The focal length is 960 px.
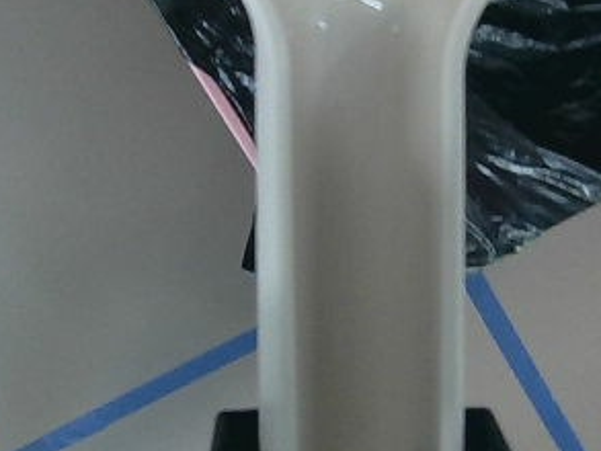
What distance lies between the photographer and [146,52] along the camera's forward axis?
1.284 feet

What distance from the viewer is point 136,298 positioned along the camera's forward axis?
418 mm

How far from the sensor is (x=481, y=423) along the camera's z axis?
0.152 meters

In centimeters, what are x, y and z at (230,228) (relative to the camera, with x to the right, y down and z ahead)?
(-3.0, 0.1, 40.8)

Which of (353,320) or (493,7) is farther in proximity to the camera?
(493,7)

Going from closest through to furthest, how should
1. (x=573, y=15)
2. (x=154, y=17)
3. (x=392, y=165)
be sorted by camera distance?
(x=392, y=165) < (x=573, y=15) < (x=154, y=17)

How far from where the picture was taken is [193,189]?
0.404 m

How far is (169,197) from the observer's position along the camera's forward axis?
15.99 inches

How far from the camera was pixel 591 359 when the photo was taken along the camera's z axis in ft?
1.351

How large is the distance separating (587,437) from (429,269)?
0.313 metres

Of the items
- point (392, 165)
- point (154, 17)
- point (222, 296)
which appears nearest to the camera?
point (392, 165)

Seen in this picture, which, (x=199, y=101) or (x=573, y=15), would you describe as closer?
(x=573, y=15)

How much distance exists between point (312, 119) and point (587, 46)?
6.99 inches

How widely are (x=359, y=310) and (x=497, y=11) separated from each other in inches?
6.95

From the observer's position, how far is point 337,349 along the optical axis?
143 mm

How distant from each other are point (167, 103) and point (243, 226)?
60 mm

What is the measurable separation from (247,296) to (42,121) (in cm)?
11.4

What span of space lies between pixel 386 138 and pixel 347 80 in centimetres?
1.0

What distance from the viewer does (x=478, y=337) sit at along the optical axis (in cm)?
41.3

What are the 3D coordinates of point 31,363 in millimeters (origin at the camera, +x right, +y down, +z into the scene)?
(-121, 62, 429)

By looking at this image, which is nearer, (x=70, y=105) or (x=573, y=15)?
(x=573, y=15)

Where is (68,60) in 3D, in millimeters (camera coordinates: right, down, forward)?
(-95, -68, 394)

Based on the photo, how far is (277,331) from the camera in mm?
137
